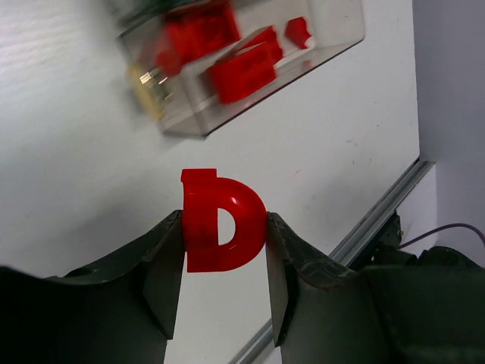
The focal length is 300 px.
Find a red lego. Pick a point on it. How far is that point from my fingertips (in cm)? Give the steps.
Where the fingertips would meet: pixel (226, 218), depth ≈ 14.9 cm
Red lego: pixel (297, 32), depth ≈ 30.8 cm
Ahead = object depth − fingertip depth = 30.8 − 14.9 = 15.9 cm
Right of the fingertips ≈ 6.9 cm
Down from the fingertips ≈ -17.6 cm
Distance = √(ahead² + right² + down²) = √(15.9² + 6.9² + (-17.6)²) = 24.7 cm
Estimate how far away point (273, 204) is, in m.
0.35
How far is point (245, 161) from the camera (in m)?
0.31
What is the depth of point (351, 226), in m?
0.47
